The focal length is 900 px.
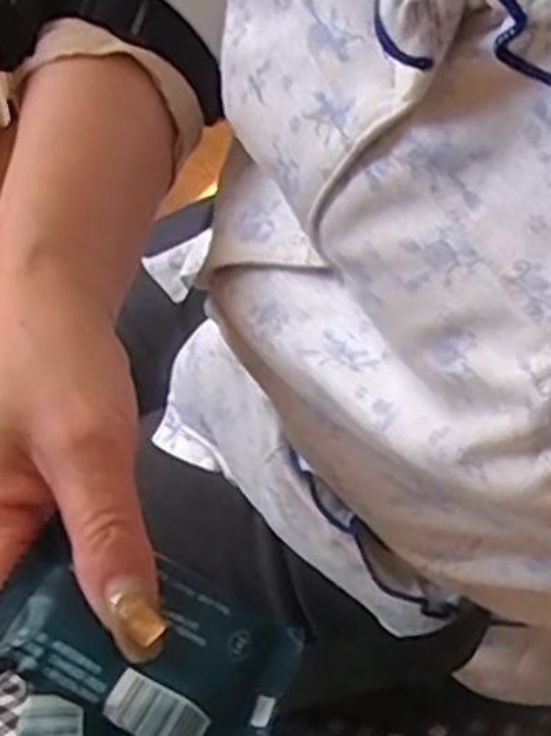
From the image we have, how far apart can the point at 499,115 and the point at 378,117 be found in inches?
1.17

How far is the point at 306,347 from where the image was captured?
0.970ft

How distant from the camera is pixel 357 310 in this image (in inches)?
11.40

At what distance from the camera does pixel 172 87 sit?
0.332 meters

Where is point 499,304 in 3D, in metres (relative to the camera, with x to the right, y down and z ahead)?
(0.053, -0.015, 0.212)

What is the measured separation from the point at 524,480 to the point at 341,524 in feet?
0.598

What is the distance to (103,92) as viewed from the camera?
312 mm

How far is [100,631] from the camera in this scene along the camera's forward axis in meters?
0.238

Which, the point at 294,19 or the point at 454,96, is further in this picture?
the point at 294,19

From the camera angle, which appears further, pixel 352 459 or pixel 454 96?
pixel 352 459

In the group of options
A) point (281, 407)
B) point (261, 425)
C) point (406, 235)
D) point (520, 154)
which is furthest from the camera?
point (261, 425)

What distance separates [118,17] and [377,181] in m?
0.150

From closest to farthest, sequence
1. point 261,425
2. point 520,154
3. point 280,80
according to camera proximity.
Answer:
point 520,154
point 280,80
point 261,425

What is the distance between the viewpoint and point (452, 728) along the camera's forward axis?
0.481 m

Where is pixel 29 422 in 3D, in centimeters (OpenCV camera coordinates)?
(-7.0, 1.6, 25.3)

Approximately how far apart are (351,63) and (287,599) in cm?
29.0

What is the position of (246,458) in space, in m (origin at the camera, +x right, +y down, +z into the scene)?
(-0.014, 0.043, 0.428)

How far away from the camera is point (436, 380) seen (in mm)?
237

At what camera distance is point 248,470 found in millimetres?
430

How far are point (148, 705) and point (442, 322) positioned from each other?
122mm

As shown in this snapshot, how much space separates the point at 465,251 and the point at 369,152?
36 millimetres

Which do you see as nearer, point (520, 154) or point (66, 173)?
point (520, 154)

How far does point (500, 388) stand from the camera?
0.700 feet
